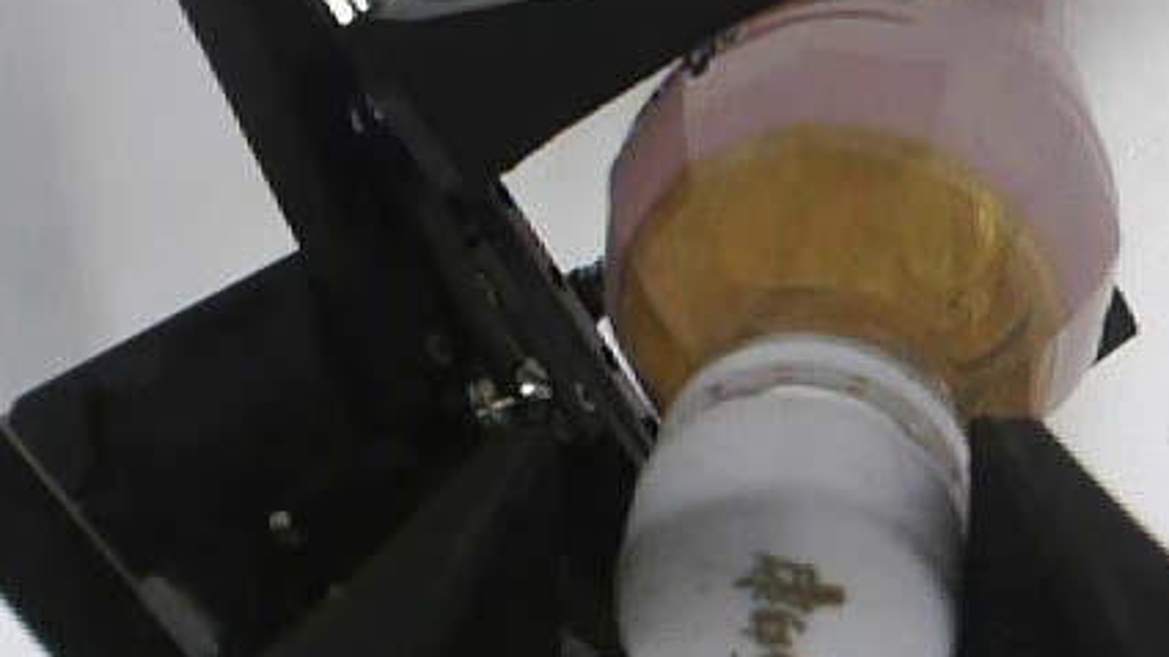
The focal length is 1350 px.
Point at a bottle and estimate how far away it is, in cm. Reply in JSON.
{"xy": [865, 243], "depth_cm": 14.0}
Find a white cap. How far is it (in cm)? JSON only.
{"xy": [790, 553], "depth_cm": 11.0}
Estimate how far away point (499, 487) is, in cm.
10.2
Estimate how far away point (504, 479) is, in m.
0.10
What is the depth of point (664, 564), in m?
0.11
